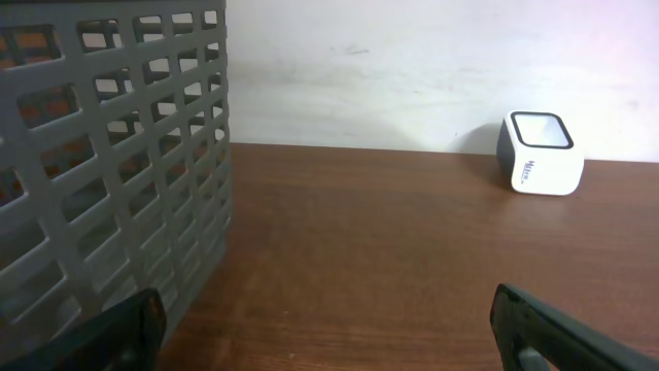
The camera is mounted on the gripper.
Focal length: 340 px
Prompt: Range to the point at 516,120, in millimeters? Number only.
Response: 513

Prompt: Would you say the point at 407,144 is behind the point at 507,256, depth-wise, from the camera's view? (Y/N)
Response: Y.

Prompt: What's the depth to the point at 499,44, in millimeters? Number only.
Response: 519

